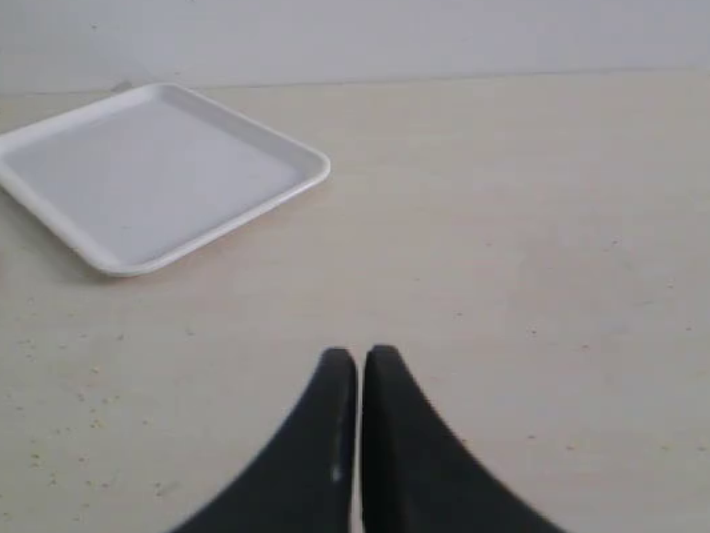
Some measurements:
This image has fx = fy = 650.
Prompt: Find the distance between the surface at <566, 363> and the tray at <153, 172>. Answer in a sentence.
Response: Taking depth into account, the surface at <566, 363> and the tray at <153, 172> are 35 centimeters apart.

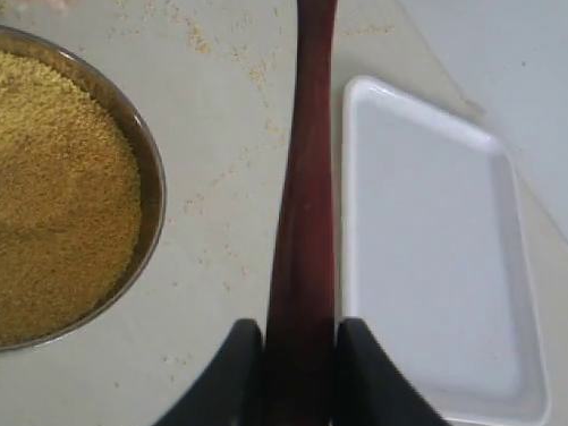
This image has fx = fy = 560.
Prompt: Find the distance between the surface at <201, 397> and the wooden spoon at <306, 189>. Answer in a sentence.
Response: Taking depth into account, the surface at <201, 397> and the wooden spoon at <306, 189> are 5 centimeters apart.

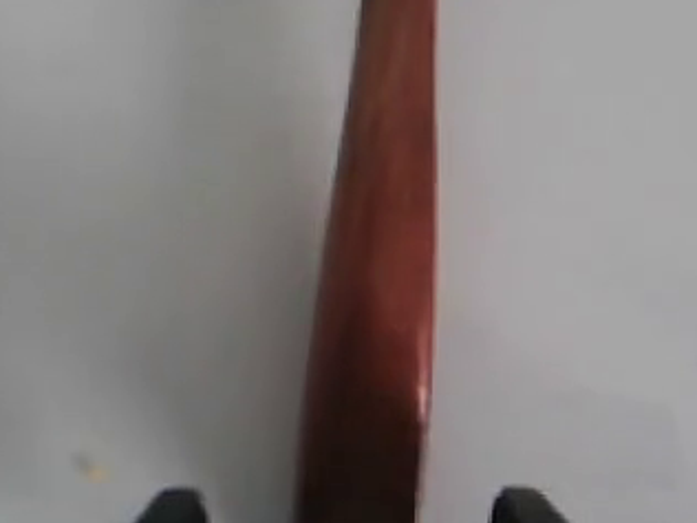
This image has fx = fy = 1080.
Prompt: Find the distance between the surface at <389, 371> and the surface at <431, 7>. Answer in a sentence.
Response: Taking depth into account, the surface at <389, 371> and the surface at <431, 7> are 4 centimeters apart.

